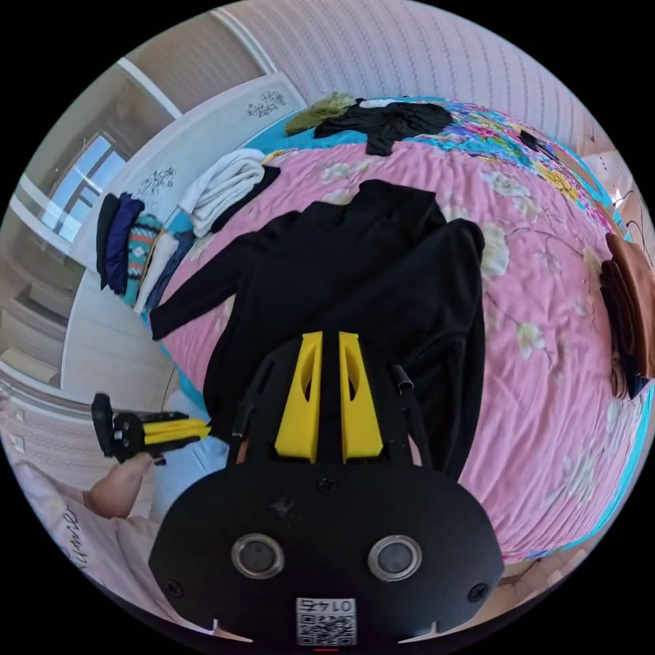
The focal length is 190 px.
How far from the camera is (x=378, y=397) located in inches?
3.02

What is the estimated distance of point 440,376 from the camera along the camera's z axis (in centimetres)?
21.8

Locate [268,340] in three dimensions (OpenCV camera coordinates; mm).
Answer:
(-107, 8, 326)

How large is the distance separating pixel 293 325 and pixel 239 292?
154 mm

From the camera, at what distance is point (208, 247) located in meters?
0.524

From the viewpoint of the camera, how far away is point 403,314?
0.251m

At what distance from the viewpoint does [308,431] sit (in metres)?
0.064

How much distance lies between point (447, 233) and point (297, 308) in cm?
28.3

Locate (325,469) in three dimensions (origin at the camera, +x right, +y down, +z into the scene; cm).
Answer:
(-0.1, 3.9, 4.8)

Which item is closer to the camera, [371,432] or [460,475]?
[371,432]

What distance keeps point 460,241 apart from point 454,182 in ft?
0.731

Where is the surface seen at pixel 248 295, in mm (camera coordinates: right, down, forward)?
(-162, -79, 358)

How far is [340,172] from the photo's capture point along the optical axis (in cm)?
42.4

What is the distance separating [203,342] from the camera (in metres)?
0.402

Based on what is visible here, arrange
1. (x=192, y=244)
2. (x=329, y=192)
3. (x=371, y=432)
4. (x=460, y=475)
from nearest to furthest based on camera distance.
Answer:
(x=371, y=432), (x=460, y=475), (x=329, y=192), (x=192, y=244)

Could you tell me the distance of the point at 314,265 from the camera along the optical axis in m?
0.341

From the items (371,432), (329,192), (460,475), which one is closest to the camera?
(371,432)

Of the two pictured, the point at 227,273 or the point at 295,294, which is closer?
the point at 295,294

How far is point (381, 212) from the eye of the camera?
0.332 metres

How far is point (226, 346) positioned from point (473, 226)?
1.671ft

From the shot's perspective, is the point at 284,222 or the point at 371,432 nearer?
the point at 371,432

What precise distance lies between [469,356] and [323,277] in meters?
0.260

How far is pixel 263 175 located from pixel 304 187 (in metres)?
0.210
